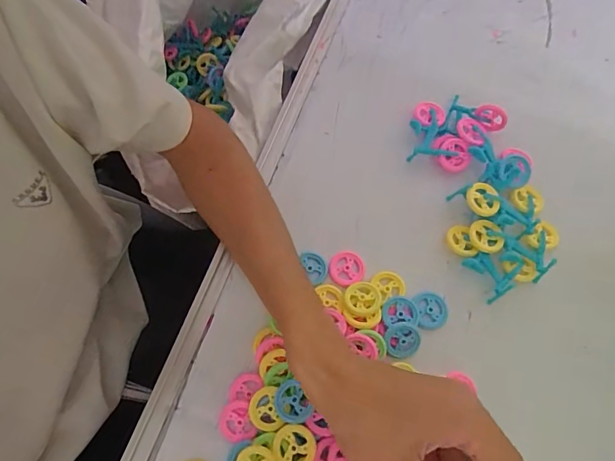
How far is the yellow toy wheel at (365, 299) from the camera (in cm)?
34.3
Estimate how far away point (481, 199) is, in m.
0.35
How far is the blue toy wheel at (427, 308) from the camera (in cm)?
34.2
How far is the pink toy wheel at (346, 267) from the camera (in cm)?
35.5
